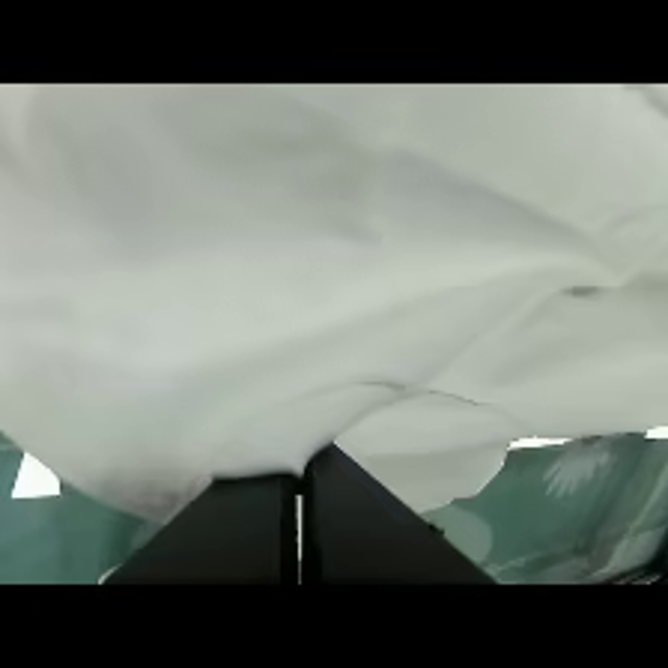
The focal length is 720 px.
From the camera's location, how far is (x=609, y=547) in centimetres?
61.2

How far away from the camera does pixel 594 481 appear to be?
0.529 m

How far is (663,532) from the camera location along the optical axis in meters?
0.688

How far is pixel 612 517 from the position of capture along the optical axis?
1.918 ft

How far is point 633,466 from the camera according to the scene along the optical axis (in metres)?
0.567
